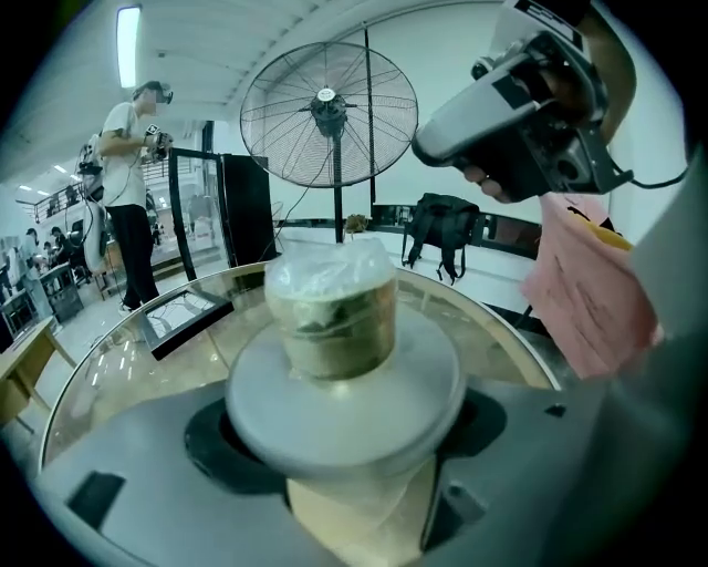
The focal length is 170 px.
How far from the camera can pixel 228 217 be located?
0.99 m

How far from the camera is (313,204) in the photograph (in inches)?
67.80

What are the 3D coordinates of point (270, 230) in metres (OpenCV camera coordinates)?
(-0.709, -0.458, 1.303)

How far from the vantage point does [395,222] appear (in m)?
1.36

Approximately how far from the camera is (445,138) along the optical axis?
7.1 centimetres

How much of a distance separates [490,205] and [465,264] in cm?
49.4

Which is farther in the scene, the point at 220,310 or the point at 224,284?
the point at 224,284

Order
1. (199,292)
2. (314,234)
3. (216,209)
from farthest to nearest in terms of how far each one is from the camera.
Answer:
(314,234), (216,209), (199,292)

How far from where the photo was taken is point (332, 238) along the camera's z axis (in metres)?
1.54

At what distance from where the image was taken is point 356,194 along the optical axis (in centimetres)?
141.1

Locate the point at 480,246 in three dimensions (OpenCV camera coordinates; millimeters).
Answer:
(897, -269, 996)

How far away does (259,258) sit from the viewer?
50.60 inches

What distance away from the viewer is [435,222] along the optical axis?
900 mm

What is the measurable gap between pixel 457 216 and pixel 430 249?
0.840 ft

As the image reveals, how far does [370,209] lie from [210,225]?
125.7 cm

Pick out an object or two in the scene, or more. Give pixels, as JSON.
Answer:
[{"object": "standing fan", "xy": [329, 112]}]

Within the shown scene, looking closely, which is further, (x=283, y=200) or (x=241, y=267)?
(x=283, y=200)

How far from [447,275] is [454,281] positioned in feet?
0.21
